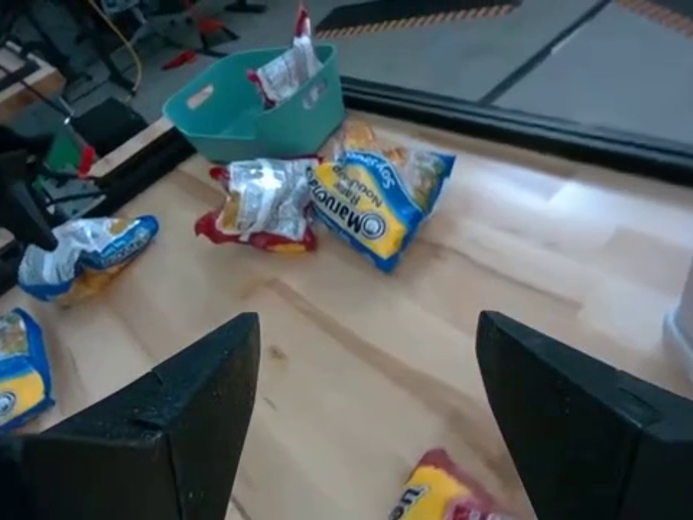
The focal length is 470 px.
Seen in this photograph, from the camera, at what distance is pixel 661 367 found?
258 mm

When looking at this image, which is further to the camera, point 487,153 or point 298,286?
point 487,153

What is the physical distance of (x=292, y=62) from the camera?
0.454 m

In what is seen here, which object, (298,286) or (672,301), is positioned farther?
(298,286)

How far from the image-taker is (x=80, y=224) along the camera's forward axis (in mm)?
470

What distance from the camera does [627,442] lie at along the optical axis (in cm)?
6.1

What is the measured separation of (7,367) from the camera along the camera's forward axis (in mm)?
387

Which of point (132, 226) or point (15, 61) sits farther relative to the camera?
point (15, 61)

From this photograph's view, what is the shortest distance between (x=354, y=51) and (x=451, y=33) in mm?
587

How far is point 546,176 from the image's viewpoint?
1.270ft

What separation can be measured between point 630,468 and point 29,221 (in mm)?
398

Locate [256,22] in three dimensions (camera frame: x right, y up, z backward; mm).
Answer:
(-734, 1934, -3797)

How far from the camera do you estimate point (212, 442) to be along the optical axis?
0.249 ft

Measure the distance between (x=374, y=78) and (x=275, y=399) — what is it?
2.412m

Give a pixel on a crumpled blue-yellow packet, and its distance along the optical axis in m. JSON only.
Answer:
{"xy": [93, 249], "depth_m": 0.456}

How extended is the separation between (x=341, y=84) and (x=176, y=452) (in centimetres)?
56.7

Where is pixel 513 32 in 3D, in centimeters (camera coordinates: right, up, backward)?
(82.5, 112.6, -233.3)

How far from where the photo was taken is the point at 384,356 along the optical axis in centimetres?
31.9
